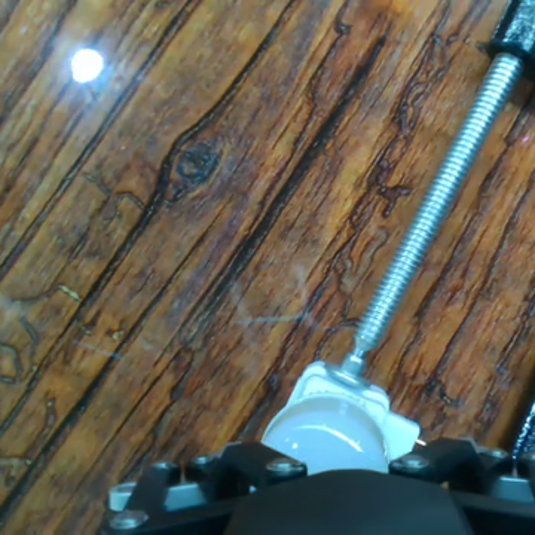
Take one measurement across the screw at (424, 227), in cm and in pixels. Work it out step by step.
Physical size ≈ 17.1 cm
Edges: (351, 373), (512, 56)
Size in the image = √((512 - 351)² + (373 - 56)²) = 356 px
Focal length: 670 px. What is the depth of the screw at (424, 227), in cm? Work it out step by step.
Distance = focal length × physical size / size in the image = 670 × 17.1 / 356 = 32.2 cm
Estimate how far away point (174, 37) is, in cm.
35.0
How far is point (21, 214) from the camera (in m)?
0.347
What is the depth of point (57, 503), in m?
0.339
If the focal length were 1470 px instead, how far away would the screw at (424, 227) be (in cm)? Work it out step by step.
Distance = focal length × physical size / size in the image = 1470 × 17.1 / 356 = 70.6 cm
